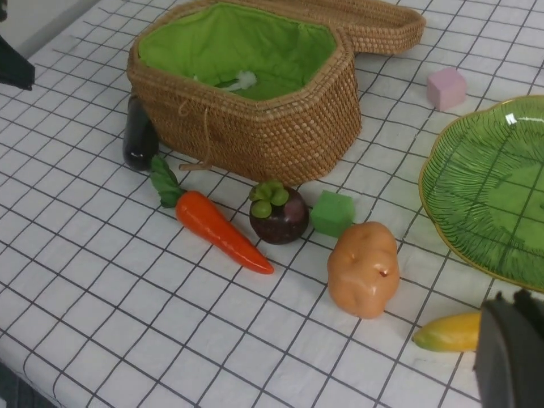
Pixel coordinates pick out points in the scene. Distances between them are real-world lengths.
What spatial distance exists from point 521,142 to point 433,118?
0.110 m

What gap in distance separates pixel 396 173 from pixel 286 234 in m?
0.156

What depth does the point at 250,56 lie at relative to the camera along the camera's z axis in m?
0.701

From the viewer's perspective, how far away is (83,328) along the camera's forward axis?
1.825 ft

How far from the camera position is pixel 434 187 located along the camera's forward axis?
0.548 meters

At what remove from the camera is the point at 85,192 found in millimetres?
694

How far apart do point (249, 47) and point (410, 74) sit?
0.728ft

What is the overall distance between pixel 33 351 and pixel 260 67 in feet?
1.433

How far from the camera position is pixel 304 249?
0.556 metres

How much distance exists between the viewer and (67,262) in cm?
62.2

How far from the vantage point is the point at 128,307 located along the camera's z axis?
56.1 cm

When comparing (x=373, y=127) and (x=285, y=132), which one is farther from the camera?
(x=373, y=127)

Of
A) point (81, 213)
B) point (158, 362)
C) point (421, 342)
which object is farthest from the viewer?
point (81, 213)

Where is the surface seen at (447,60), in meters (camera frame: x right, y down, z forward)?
(0.243, -0.198, 0.699)

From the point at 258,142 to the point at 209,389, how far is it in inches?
9.96

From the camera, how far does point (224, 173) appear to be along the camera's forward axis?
65.8 centimetres

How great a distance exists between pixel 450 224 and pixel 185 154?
35.4 centimetres

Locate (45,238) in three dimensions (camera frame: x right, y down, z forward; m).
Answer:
(-0.276, 0.043, 0.655)

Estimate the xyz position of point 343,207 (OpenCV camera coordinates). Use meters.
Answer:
(0.074, 0.004, 0.529)

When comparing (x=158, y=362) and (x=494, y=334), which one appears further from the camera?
(x=158, y=362)

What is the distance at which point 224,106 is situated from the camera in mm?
544

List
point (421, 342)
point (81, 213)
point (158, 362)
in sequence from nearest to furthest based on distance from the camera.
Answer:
point (421, 342), point (158, 362), point (81, 213)
